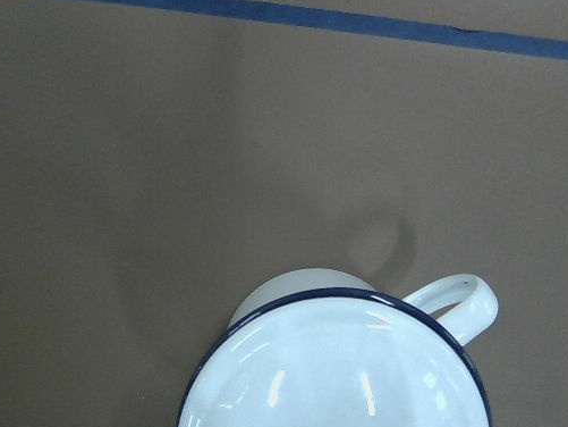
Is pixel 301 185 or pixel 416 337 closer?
pixel 416 337

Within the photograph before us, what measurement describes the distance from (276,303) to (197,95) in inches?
5.40

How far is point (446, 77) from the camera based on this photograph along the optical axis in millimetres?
272

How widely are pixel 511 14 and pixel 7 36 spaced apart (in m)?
0.26

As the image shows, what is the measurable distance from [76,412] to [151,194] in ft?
0.40

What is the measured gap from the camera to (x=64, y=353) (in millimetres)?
273

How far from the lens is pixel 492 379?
0.28 metres

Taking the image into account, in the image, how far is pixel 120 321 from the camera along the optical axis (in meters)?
0.27

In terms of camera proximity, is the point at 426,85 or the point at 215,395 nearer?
the point at 215,395

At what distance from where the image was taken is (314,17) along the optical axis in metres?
0.27

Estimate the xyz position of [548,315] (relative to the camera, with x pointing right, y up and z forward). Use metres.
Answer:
(0.141, -0.054, 0.277)

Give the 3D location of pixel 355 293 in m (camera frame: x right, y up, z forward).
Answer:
(0.024, -0.027, 0.174)

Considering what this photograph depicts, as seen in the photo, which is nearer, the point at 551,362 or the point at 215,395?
the point at 215,395

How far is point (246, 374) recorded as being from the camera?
168mm

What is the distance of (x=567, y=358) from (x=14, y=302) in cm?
29.3

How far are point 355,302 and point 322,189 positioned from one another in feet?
0.36

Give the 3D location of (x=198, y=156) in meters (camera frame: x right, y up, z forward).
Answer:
(-0.044, 0.029, 0.271)

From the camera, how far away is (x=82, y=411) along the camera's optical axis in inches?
10.81

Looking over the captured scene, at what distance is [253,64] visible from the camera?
0.27m

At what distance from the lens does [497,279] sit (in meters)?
0.28

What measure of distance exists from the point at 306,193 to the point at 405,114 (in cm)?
6.5
